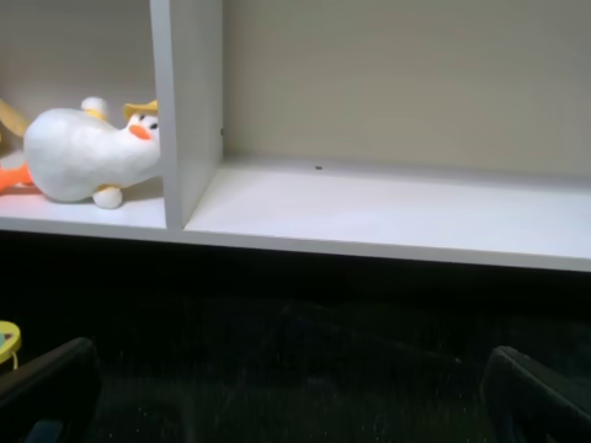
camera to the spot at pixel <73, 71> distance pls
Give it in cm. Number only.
43.1
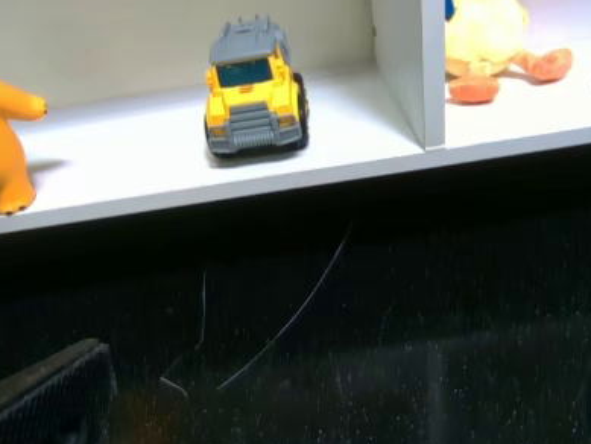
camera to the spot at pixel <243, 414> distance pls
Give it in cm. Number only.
27.2
